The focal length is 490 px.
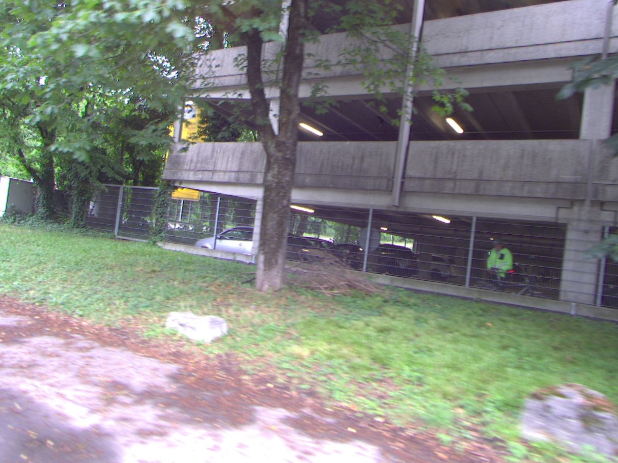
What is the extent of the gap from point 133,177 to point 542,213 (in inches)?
712

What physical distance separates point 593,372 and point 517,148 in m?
6.43

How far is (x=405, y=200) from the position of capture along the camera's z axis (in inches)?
467

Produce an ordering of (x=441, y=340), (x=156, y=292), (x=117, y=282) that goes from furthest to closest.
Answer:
1. (x=117, y=282)
2. (x=156, y=292)
3. (x=441, y=340)

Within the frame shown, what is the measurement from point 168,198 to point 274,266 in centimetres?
921

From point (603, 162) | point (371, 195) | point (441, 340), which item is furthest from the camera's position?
point (371, 195)

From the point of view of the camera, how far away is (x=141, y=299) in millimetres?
7121

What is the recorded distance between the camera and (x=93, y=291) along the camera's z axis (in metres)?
7.43

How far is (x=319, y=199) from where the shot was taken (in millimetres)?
13077

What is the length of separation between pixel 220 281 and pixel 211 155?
22.5ft

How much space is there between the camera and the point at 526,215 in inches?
411

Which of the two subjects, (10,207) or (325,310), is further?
(10,207)

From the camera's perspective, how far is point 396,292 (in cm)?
930

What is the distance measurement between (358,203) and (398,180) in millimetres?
1257

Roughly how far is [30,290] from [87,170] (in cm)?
1233

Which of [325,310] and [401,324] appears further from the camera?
[325,310]

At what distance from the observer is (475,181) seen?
1086 cm

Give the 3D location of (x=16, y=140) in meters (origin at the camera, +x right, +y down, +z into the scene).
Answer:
(-8.23, -2.46, 13.65)

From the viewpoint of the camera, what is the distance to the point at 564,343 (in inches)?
251

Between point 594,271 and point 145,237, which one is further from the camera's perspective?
point 145,237

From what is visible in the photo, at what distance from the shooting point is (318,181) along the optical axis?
12.9m

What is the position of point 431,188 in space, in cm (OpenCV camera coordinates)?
(283, -96, 1132)

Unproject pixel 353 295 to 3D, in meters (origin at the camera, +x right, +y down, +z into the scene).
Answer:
(0.76, 1.04, 8.29)
